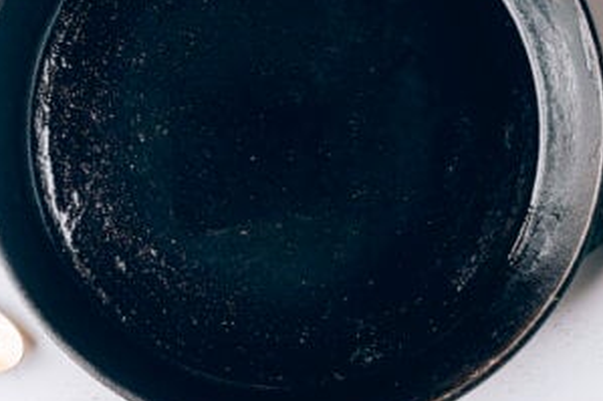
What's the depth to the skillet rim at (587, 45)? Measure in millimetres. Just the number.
672

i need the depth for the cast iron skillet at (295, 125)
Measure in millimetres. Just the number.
699

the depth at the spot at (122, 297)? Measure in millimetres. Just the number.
709

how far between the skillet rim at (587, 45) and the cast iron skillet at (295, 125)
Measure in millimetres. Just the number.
125

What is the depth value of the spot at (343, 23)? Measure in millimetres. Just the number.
697

